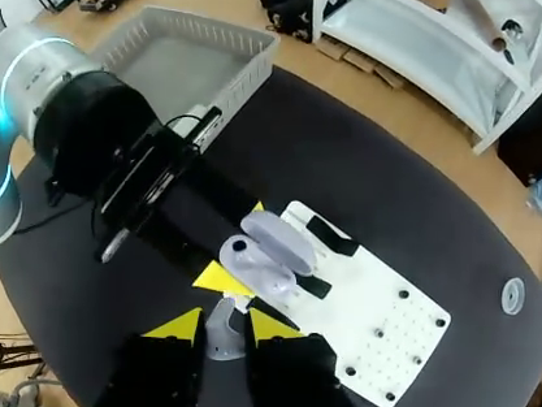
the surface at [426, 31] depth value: 130.0 cm
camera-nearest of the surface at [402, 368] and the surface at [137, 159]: the surface at [137, 159]
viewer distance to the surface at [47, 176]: 39.4 cm
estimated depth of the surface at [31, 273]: 33.8 cm
